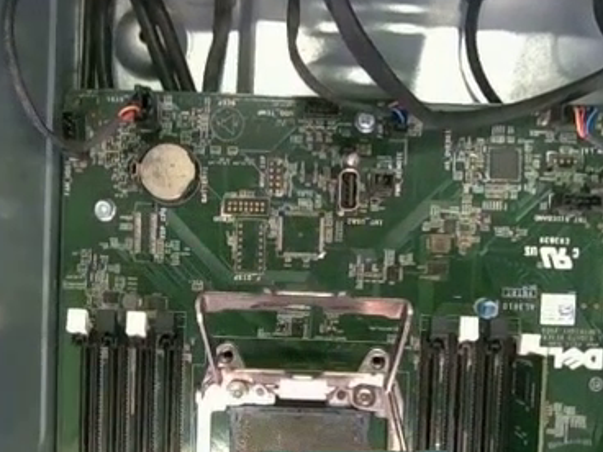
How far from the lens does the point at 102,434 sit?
236mm

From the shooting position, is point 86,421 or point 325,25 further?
point 325,25

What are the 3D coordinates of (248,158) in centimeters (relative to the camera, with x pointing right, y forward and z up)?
(-2.0, 24.5, 2.5)

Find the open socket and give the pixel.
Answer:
(287,442)

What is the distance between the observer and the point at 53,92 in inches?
9.52

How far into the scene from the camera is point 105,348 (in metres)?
0.23

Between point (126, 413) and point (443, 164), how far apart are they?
150 millimetres

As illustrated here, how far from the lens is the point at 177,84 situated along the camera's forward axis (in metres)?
0.26

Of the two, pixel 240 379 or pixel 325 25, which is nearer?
pixel 240 379

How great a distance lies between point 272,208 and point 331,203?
2.2 centimetres

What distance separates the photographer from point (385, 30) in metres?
0.26

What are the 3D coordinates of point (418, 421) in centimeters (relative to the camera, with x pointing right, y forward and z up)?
(4.4, 23.4, -7.3)

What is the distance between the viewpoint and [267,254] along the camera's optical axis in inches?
9.55

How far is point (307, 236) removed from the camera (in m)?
0.24

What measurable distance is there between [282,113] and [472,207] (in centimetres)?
7.9

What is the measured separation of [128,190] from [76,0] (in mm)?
80

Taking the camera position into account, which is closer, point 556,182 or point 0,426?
point 0,426

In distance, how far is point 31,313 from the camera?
22.6 centimetres
